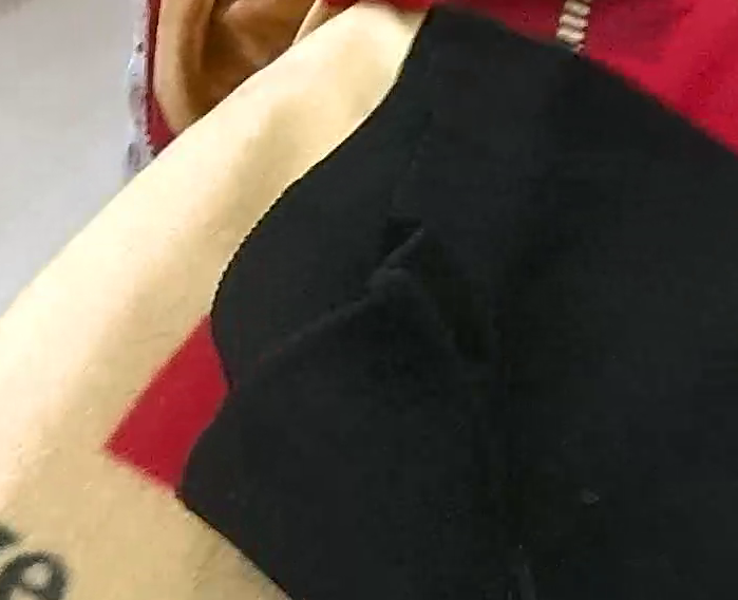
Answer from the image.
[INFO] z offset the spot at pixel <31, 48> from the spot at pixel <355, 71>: 788 millimetres
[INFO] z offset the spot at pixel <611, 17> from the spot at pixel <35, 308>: 141 millimetres
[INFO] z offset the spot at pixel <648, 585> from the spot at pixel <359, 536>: 22 millimetres
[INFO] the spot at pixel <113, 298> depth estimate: 149 millimetres
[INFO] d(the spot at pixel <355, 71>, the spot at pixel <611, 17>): 143 millimetres
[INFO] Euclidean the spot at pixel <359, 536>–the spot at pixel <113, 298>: 85 millimetres
